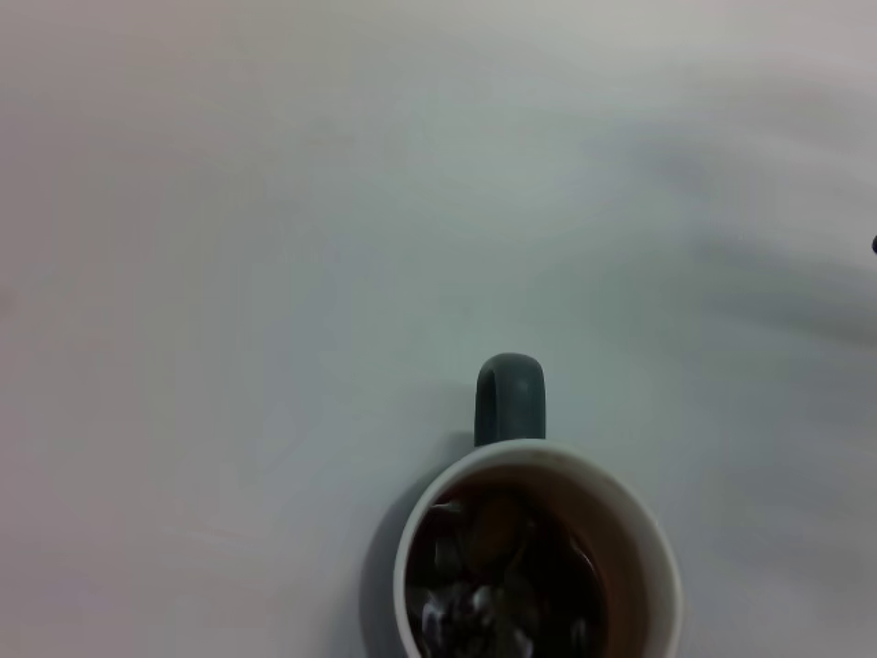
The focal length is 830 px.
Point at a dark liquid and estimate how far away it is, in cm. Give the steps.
Pixel: (500, 581)
Endpoints: (406, 572), (595, 572)
Apparent span = 595 - 406 = 189 px
True span: about 6.8 cm
Distance = focal length * true span / apparent span = 830 * 6.8 / 189 = 29.9 cm
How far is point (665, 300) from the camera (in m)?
0.35
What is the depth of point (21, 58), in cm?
36.1
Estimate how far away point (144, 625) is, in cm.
28.9
